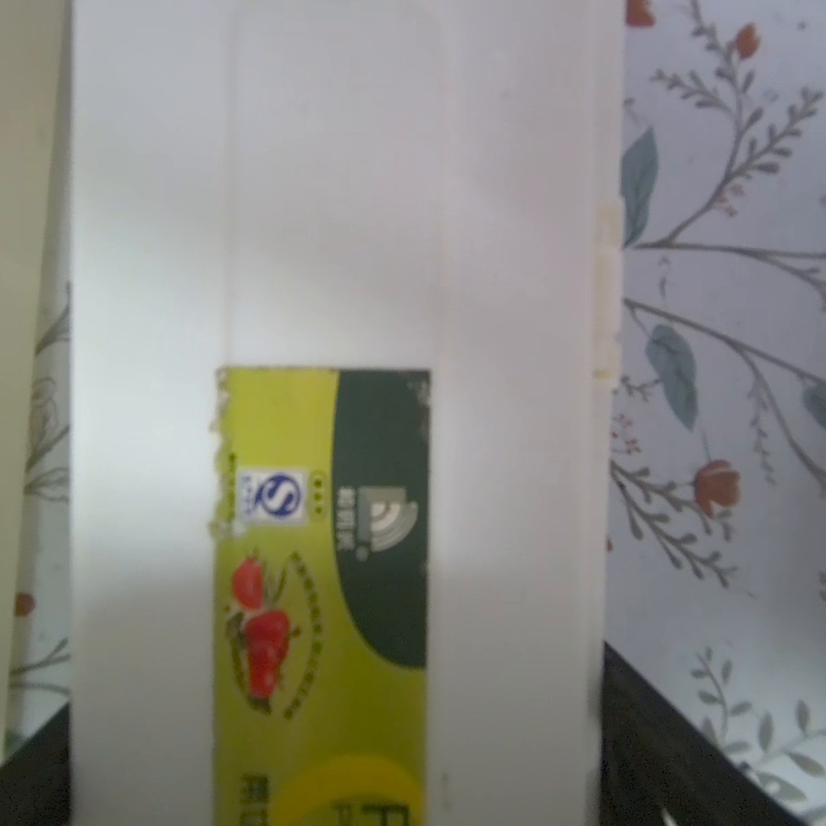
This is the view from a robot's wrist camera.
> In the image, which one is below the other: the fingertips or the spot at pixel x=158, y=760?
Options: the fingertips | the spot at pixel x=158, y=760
the spot at pixel x=158, y=760
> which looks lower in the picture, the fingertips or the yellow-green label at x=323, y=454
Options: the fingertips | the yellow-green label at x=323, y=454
the fingertips
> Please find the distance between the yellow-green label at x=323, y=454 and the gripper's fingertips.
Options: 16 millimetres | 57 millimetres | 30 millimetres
57 millimetres
